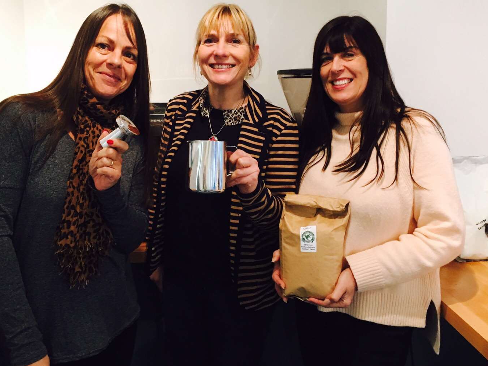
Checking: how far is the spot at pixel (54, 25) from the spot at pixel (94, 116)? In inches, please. 52.9 inches
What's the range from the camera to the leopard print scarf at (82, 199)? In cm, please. 121.3 centimeters
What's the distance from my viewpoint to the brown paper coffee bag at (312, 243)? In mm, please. 1226 millimeters
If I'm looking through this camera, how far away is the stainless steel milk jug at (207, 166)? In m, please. 1.190 meters
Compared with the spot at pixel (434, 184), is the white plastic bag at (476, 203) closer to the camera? No
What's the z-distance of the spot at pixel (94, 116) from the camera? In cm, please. 130.4 centimeters
